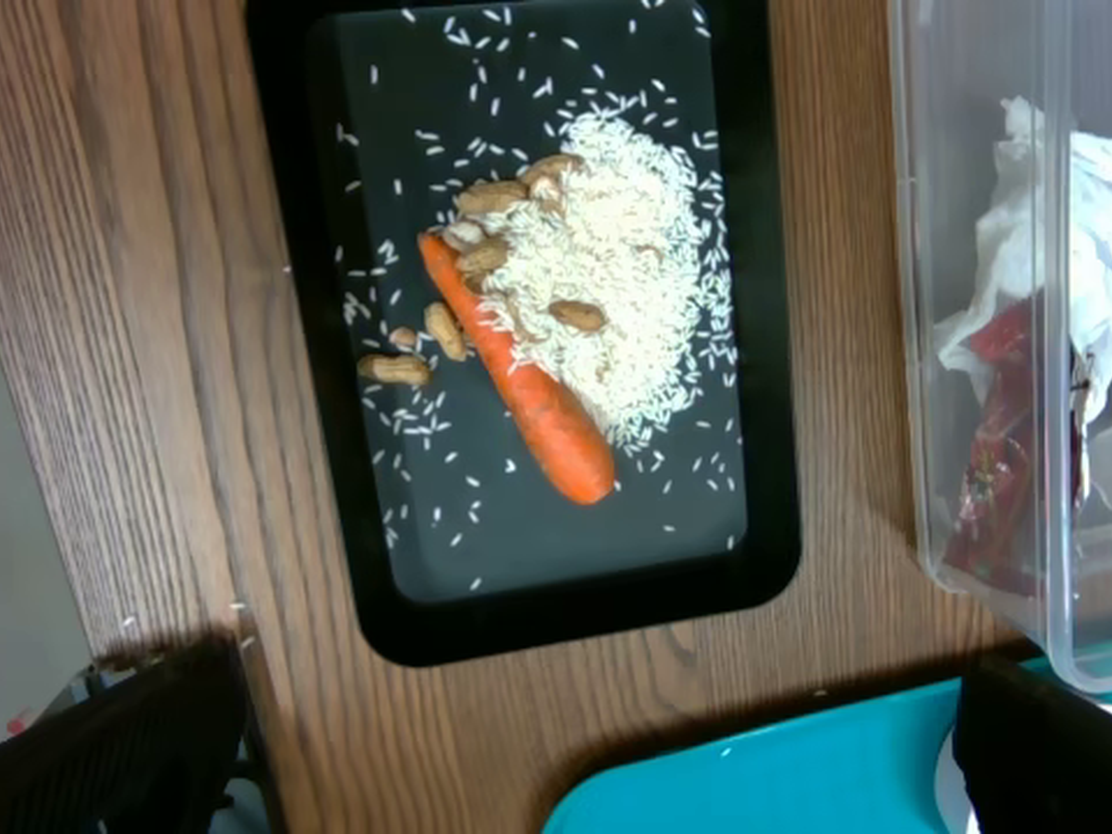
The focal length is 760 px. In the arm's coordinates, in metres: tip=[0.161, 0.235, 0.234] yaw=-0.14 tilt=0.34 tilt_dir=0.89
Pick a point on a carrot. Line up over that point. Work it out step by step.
Carrot: pixel (566, 443)
Going straight down, the gripper lands at: (501, 408)
Error right in the picture ≈ 0.026 m
Error up in the picture ≈ -0.012 m
Picture right, in the arm's axes = (cos(yaw), sin(yaw)) = (cos(-0.14), sin(-0.14)) = (0.990, -0.140)
Picture up, in the arm's axes = (-sin(yaw), cos(yaw)) = (0.140, 0.990)
Move = error right × picture right + error up × picture up = 0.026 × (0.990, -0.140) + (-0.012) × (0.140, 0.990) = (0.024, -0.016) m
New position = tip + move = (0.161, 0.235) + (0.024, -0.016) = (0.185, 0.219) m
Length of the move = √(0.024² + (-0.016)²) = 0.029 m
Lined up to begin with (within 0.02 m)? 0.029 ≥ 0.02, so no
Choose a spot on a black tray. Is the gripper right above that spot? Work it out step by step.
Black tray: pixel (561, 571)
Going straight down, the gripper lands at: (501, 408)
Error right in the picture ≈ 0.027 m
Error up in the picture ≈ -0.076 m
Picture right, in the arm's axes = (cos(yaw), sin(yaw)) = (cos(-0.14), sin(-0.14)) = (0.990, -0.140)
Picture up, in the arm's axes = (-sin(yaw), cos(yaw)) = (0.140, 0.990)
Move = error right × picture right + error up × picture up = 0.027 × (0.990, -0.140) + (-0.076) × (0.140, 0.990) = (0.016, -0.079) m
New position = tip + move = (0.161, 0.235) + (0.016, -0.079) = (0.177, 0.156) m
Length of the move = √(0.016² + (-0.079)²) = 0.081 m
Lined up (within 0.02 m)? 0.081 ≥ 0.02, so no
